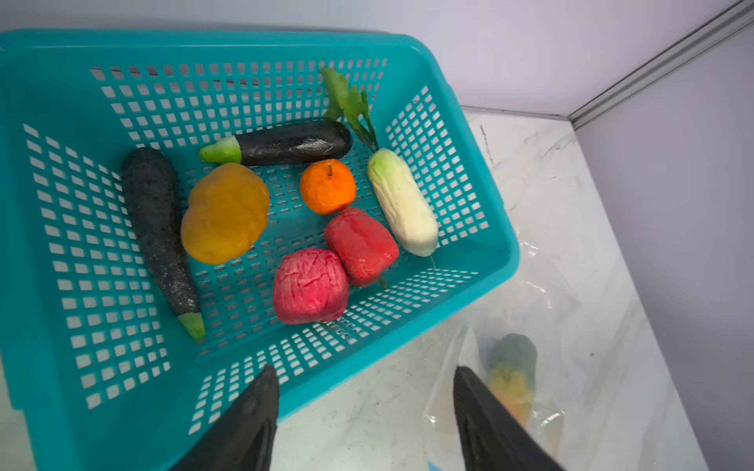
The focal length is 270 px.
If horizontal pixel positions are counted from the image's right edge, is the eggplant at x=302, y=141's value larger or smaller than the gripper's?
=> larger
Pushing the teal basket at x=121, y=389 leftward: does that bring it nearer the image centre?
=> no
Which vertical rule-of-thirds line is the teal basket at x=121, y=389 nearer to: right or left?
=> left
